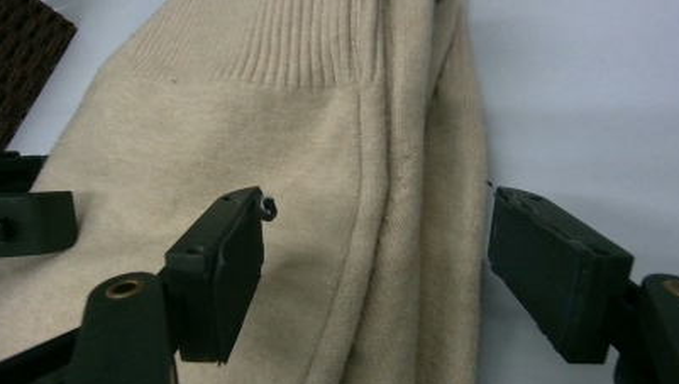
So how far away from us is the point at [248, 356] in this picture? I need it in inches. 3.9
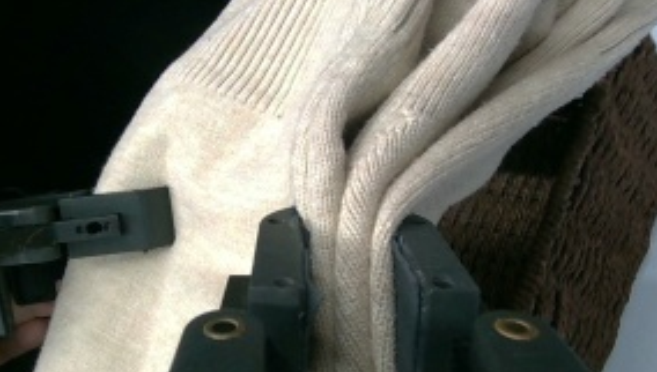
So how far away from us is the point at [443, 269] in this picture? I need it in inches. 3.2
